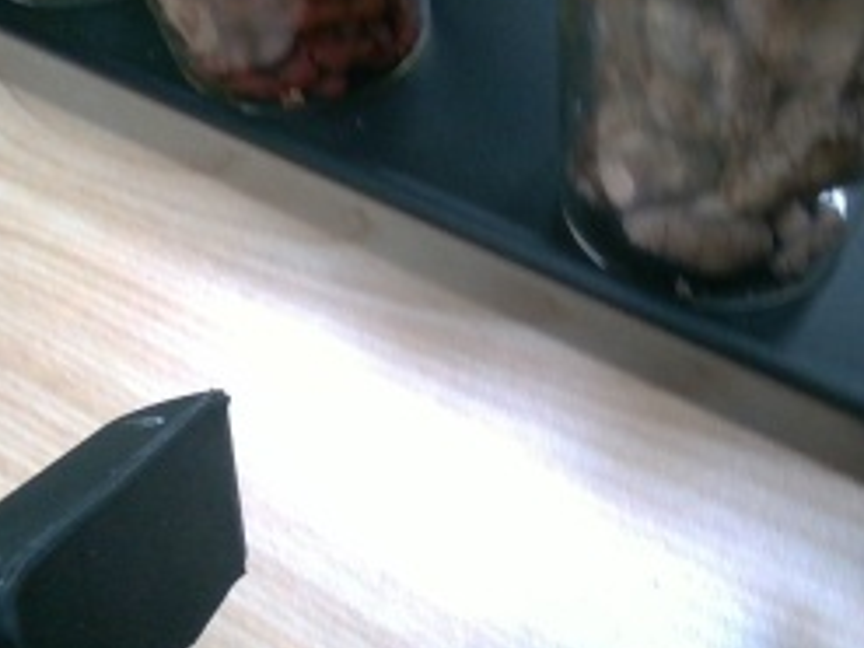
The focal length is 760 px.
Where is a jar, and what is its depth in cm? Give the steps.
Position in the image: (292, 19)
Edges: (162, 26), (425, 26)
Size in pixels = 425 - 162 = 263 px
Physical size ~ 5.9 cm
Depth = focal length * physical size / size in pixels = 760 * 5.9 / 263 = 17.0 cm
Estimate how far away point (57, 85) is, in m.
0.203
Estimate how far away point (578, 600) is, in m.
0.132
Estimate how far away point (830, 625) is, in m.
0.130
